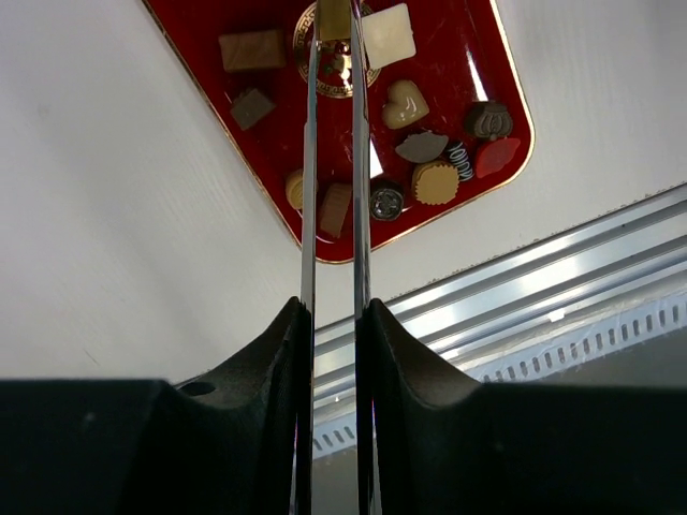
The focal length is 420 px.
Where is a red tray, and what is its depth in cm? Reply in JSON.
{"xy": [441, 42], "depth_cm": 25.1}
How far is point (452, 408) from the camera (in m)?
0.042
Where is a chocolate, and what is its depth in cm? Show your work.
Position in the image: (406, 103)
Opposite edges: (382, 113), (421, 94)
Size in the image = sqrt((421 - 382)^2 + (113 - 94)^2) = 43 px
Physical size ≈ 2.6 cm
Depth = focal length * physical size / size in the image = 420 * 2.6 / 43 = 25.4 cm
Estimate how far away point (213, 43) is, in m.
0.243
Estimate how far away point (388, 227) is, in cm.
28.6
